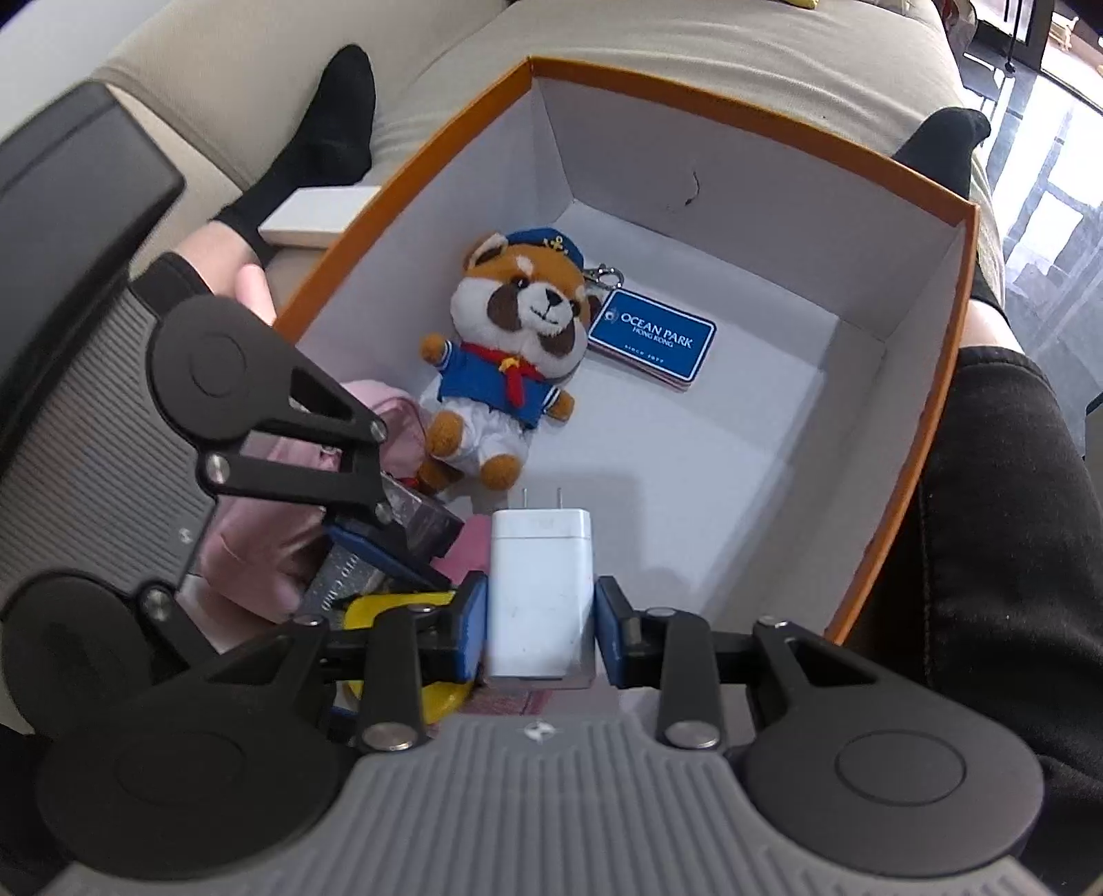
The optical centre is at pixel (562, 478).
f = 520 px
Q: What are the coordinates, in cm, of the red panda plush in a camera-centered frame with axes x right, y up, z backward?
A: (-1.7, 5.3, -22.5)
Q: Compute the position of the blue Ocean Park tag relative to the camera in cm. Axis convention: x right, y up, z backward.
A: (5.0, 6.2, -24.8)
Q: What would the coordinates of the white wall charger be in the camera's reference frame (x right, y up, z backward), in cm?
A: (-0.2, -3.1, -12.5)
